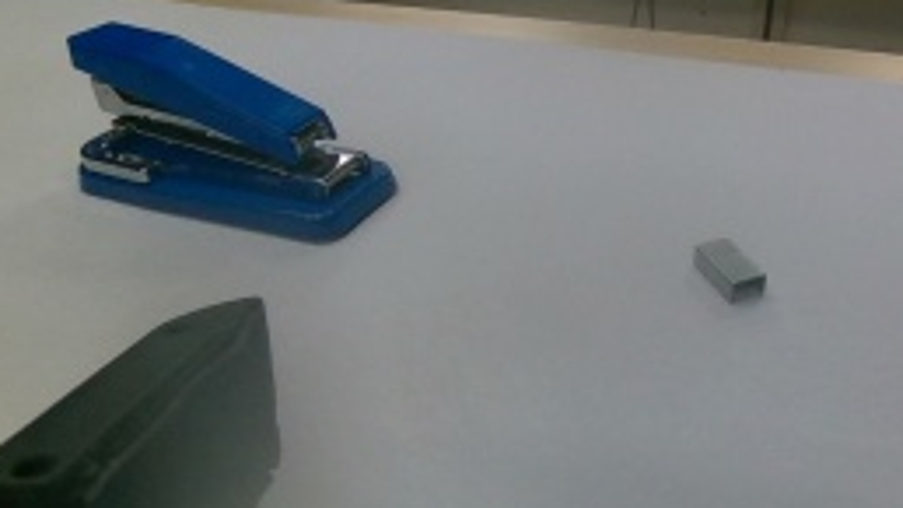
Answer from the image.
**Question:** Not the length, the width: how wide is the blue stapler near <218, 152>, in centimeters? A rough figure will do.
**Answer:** 6 cm

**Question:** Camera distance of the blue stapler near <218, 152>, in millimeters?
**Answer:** 293 mm

